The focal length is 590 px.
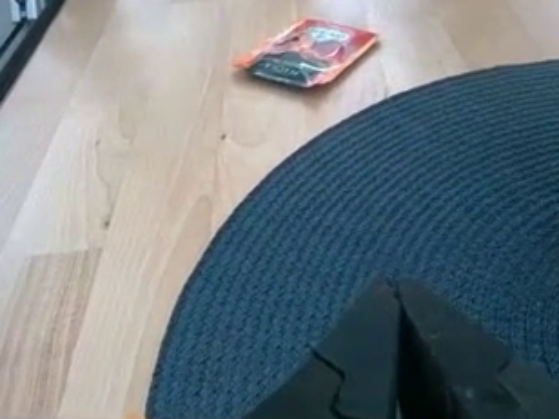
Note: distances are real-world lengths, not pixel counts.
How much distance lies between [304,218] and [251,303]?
4.8 cm

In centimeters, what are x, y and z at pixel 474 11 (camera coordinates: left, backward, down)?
(-13.0, -37.9, -13.1)

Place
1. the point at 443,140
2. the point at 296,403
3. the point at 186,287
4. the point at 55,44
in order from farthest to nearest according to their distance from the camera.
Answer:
the point at 55,44
the point at 443,140
the point at 186,287
the point at 296,403

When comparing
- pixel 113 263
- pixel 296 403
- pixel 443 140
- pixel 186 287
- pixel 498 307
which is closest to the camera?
pixel 296 403

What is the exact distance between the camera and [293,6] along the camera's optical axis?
0.426 m

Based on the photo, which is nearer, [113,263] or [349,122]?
[113,263]

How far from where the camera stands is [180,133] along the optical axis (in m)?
0.324

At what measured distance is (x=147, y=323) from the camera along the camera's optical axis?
8.98 inches

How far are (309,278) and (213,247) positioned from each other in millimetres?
47

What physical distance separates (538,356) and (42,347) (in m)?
0.178

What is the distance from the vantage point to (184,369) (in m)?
0.208

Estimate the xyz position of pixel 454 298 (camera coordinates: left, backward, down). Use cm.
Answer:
(-6.4, -20.9, 3.2)

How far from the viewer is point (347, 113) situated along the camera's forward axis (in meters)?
0.314

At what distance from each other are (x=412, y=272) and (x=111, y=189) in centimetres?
15.5

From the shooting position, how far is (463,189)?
251mm

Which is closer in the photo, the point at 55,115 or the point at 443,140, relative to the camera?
the point at 443,140

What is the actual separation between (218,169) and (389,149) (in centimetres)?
8.4

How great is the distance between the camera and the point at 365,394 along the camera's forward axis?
64 mm

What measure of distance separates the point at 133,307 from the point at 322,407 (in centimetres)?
18.5

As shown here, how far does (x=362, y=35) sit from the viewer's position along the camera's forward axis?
369 millimetres

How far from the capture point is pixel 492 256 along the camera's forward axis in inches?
8.69

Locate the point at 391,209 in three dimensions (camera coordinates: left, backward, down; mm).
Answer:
(-48, -250, 0)

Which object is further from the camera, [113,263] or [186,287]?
[113,263]
